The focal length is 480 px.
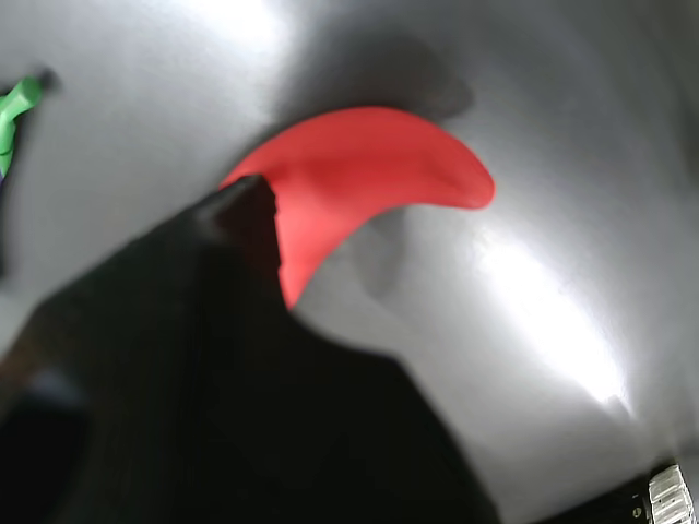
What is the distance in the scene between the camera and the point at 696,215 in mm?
145

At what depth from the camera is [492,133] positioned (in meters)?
0.14

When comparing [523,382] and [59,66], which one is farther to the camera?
[523,382]

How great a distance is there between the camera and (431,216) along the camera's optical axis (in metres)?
0.16

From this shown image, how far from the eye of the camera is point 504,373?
0.21m

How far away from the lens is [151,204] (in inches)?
6.51

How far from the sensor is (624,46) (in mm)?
112

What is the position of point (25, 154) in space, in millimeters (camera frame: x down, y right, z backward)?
(-46, -129, -153)

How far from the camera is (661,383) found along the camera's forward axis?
210 millimetres

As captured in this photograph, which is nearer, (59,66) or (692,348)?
(59,66)

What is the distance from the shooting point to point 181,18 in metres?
0.12

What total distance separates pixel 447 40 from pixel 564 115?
0.04 m

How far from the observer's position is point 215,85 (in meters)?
0.14

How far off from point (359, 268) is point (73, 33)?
13.9 cm

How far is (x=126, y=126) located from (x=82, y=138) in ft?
0.07

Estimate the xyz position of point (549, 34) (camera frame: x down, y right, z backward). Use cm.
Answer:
(-7.0, 6.4, -11.6)

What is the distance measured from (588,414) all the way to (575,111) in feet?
0.59

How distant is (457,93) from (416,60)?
0.053 ft

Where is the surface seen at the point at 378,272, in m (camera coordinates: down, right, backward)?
(0.003, 0.015, -0.177)

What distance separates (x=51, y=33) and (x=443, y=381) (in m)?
0.22
